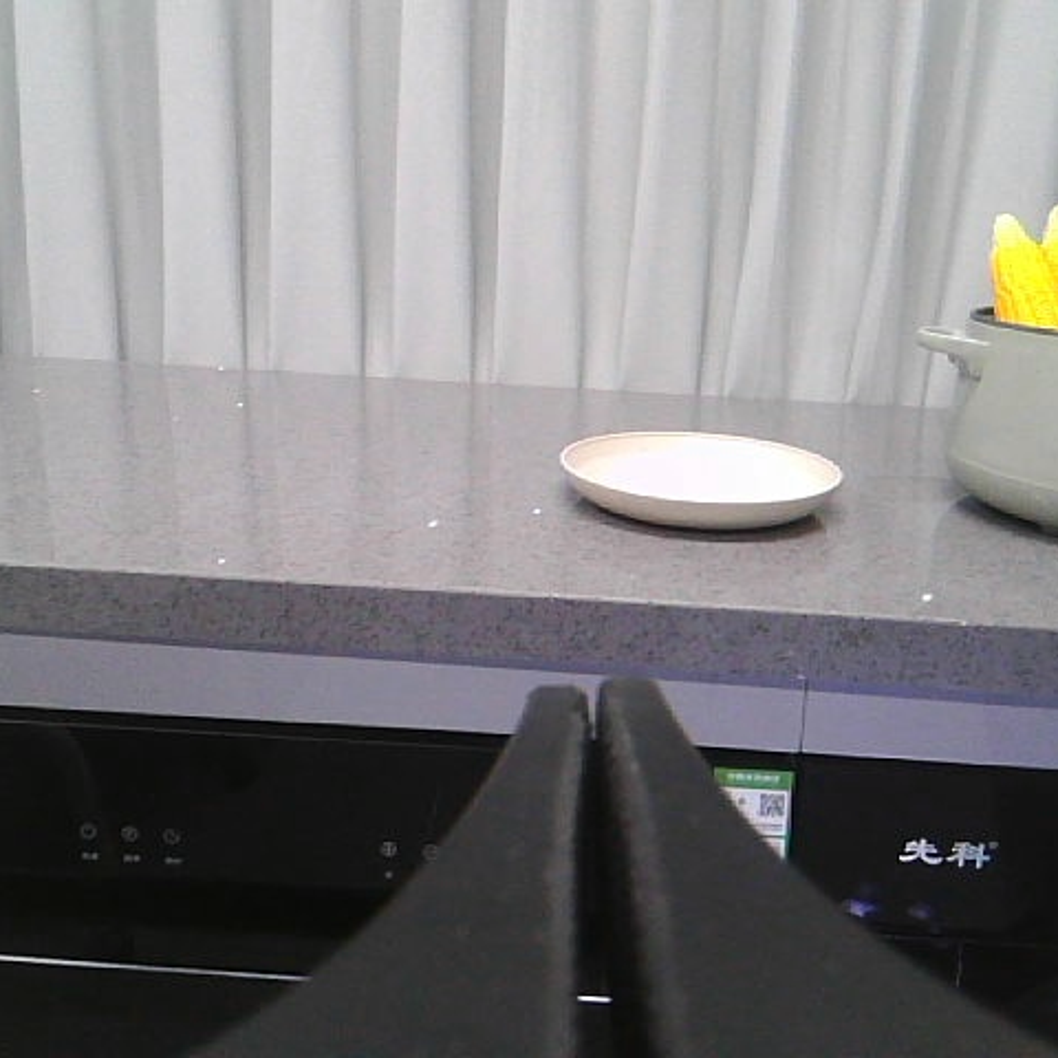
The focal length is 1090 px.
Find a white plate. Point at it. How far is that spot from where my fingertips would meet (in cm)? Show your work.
Where the fingertips would meet: pixel (590, 756), depth ≈ 12.0 cm
White plate: pixel (668, 479), depth ≈ 80.5 cm
Ahead = object depth - fingertip depth = 80.5 - 12.0 = 68.5 cm
Right of the fingertips ≈ 5.9 cm
Down from the fingertips ≈ -3.4 cm
Straight-line distance = √(ahead² + right² + down²) = √(68.5² + 5.9² + (-3.4)²) = 68.8 cm
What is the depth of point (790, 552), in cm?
67.0
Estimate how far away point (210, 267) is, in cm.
119.9
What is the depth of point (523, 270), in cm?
117.1
